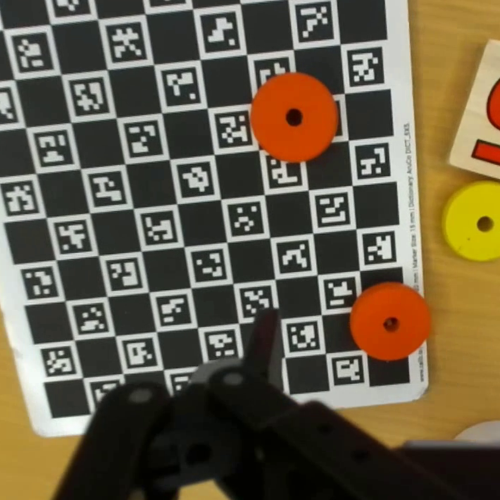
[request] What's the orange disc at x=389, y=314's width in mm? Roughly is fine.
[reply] 37 millimetres
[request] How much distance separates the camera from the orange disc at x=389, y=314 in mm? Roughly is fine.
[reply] 237 millimetres
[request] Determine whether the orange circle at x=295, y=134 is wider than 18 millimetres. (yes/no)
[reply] Yes
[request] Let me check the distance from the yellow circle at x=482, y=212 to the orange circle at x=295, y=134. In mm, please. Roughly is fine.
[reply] 90 millimetres
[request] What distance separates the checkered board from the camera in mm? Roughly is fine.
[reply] 238 millimetres
